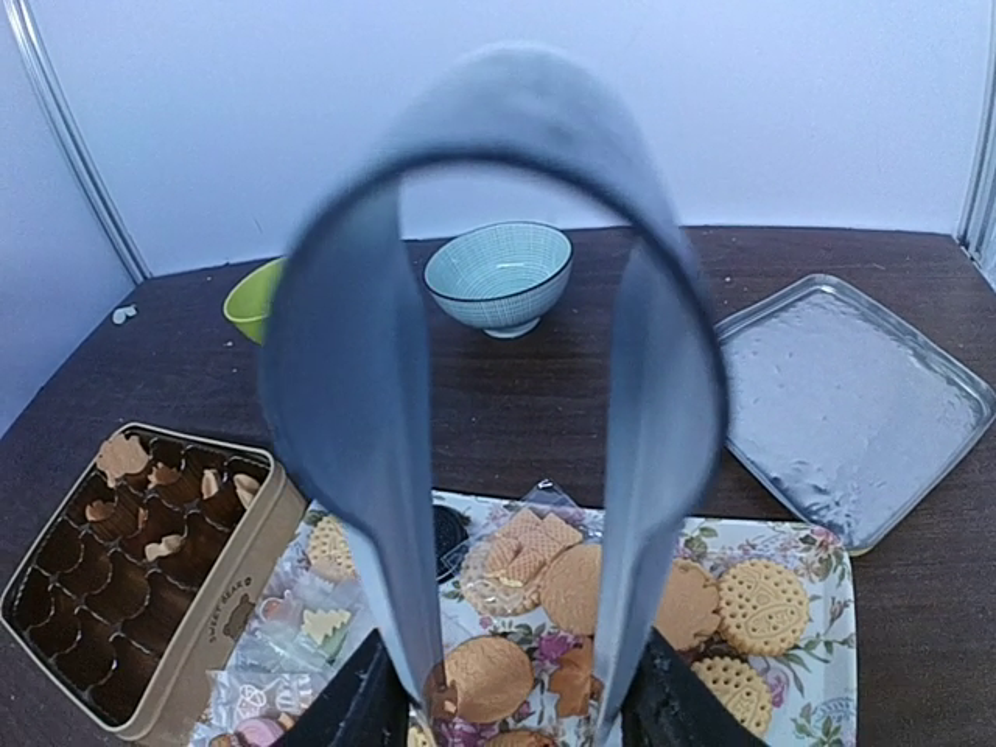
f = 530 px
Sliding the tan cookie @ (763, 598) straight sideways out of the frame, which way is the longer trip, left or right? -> left
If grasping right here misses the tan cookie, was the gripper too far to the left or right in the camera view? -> left
